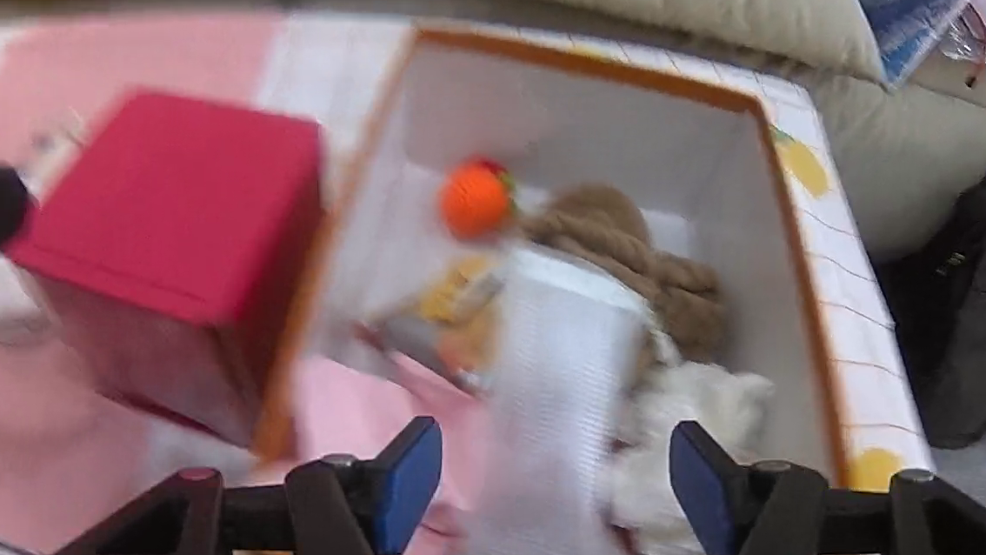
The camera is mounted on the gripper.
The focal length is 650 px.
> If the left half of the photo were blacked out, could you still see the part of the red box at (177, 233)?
no
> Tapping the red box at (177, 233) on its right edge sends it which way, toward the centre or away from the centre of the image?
away from the centre
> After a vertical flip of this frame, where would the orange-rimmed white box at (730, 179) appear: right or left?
right
